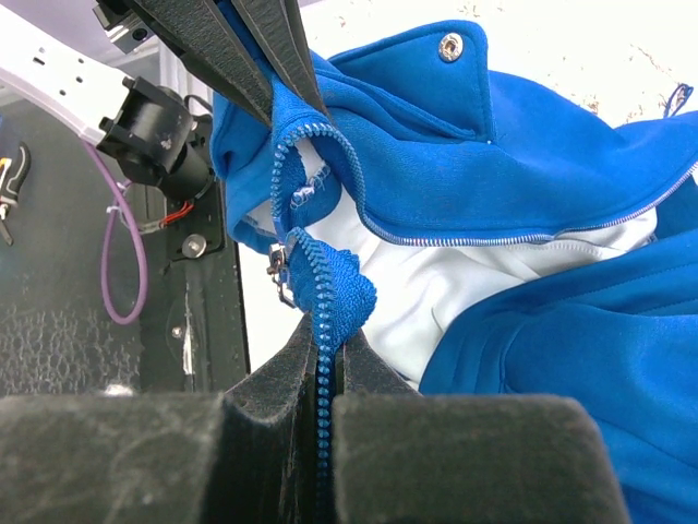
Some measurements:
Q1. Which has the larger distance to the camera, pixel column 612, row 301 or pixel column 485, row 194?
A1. pixel column 612, row 301

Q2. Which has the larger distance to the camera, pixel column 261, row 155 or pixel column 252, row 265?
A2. pixel column 252, row 265

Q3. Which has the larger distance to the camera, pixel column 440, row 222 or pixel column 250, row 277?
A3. pixel column 250, row 277

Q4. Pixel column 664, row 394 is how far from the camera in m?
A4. around 0.236 metres

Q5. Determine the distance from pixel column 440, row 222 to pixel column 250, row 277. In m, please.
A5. around 0.310 metres

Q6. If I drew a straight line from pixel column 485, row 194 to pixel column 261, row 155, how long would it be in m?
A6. around 0.121 metres

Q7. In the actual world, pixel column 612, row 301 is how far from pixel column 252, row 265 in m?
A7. around 0.353 metres

